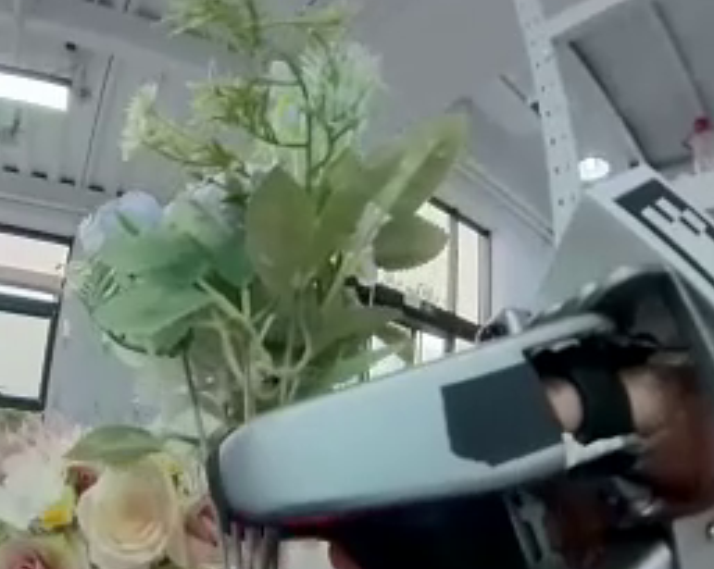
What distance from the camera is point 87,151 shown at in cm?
267.1

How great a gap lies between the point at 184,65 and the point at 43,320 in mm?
2427

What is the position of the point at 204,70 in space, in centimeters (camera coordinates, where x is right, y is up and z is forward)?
(-66.0, 104.3, 191.1)

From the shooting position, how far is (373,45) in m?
2.087

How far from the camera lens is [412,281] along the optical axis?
5757 millimetres

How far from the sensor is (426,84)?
6.726 ft

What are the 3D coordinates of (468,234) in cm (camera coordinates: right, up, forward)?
(175.6, 81.6, 702.1)

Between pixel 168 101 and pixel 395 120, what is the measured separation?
1270mm

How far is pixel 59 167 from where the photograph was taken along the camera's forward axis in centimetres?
278.9

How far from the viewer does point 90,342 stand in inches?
97.63

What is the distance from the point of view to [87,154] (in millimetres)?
2694

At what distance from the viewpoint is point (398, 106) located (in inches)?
85.96

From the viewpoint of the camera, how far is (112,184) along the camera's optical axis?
3.086 metres

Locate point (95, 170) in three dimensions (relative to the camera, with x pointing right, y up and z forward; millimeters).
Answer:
(-1897, 975, 2880)
